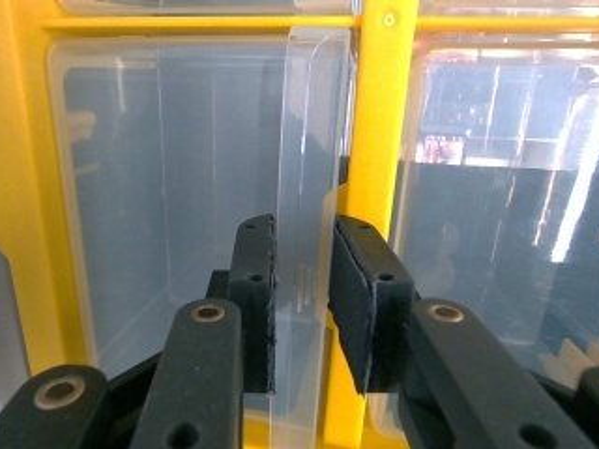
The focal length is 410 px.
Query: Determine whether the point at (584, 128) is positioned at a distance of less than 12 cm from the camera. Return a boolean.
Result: False
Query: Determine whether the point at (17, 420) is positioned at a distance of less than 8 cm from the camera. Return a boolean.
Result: True
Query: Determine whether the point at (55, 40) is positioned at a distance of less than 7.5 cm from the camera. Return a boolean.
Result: False
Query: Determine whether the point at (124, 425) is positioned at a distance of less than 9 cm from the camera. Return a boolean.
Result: True
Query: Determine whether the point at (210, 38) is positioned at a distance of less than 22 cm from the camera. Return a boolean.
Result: True
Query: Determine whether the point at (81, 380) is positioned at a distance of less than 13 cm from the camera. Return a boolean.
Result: True
